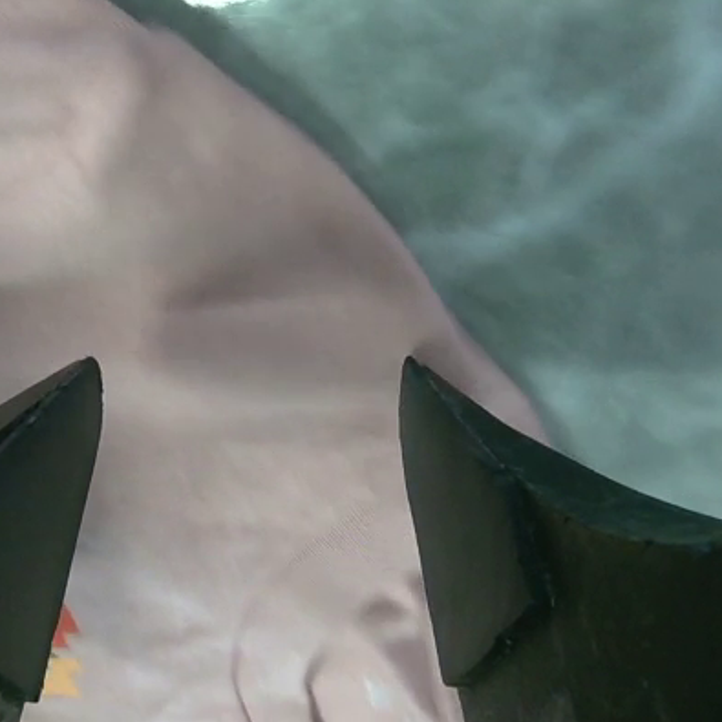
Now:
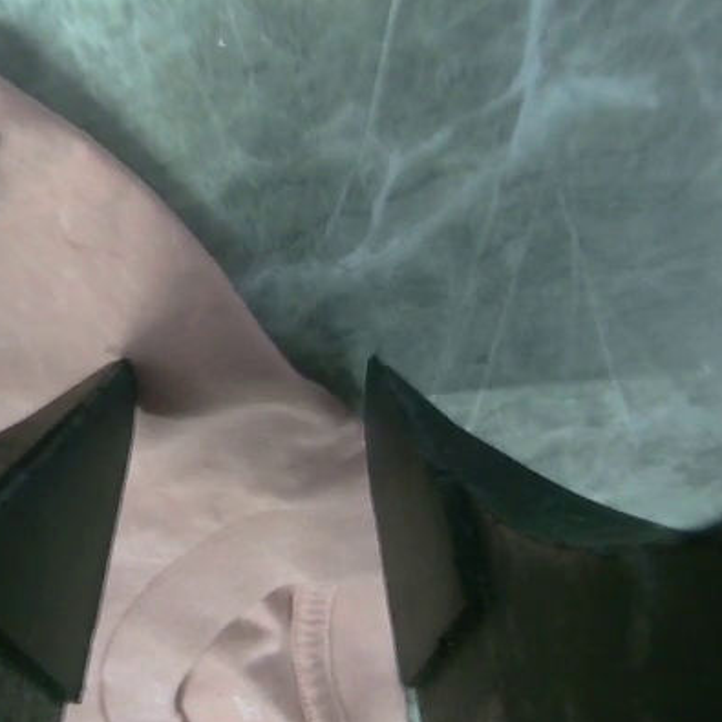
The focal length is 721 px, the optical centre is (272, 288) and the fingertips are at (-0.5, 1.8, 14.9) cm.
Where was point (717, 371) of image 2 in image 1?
out of view
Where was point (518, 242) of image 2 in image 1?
[677, 210]
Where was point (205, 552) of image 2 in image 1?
[355, 522]
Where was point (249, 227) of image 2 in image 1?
[406, 192]
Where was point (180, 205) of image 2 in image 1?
[352, 171]
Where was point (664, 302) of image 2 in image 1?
out of view
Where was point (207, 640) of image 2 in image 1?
[347, 614]
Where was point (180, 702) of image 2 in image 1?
[310, 681]
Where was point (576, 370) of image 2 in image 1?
out of view
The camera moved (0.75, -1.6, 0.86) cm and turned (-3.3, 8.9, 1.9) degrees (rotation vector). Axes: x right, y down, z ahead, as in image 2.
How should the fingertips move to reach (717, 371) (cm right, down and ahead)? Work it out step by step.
Same point in image 1: out of view, so can't triangulate
Depth by eye ≈ 14.2 cm
Right of the camera ≈ 8.9 cm
Down from the camera ≈ 1.7 cm
From the fingertips = (right, down, depth) - fingertips = (8.9, 1.7, 14.2) - (-0.5, 1.8, 14.9) = (9.4, -0.1, -0.7) cm
Between the fingers? no
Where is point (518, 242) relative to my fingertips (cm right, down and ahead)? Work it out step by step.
Same point in image 1: (677, 210)
Lens distortion: small
Without the rotation = (677, 210) rotated by (3.3, -8.9, -1.9) degrees = (540, 164)
Shift in y = 164 - 242 = -78 px
Pixels from centre = 164 - 288 = -124 px
Depth = (focal length · move down - pixels from centre · move ahead) / shift = (721 · (-1.6) - (-124) · 0.86) / (-78) = (-1153.6 - (-106.64)) / (-78) = -1046.96 / (-78) = 13.4 cm
Right of the camera = (x - centre x) · depth / focal length = (518 - 272) · 13.4 / 721 = 4.6 cm
Down from the camera = (y - centre y) · depth / focal length = (242 - 288) · 13.4 / 721 = -0.9 cm
From the fingertips = (right, down, depth) - fingertips = (4.6, -0.9, 13.4) - (-0.5, 1.8, 14.9) = (5.1, -2.7, -1.5) cm
Between the fingers? no
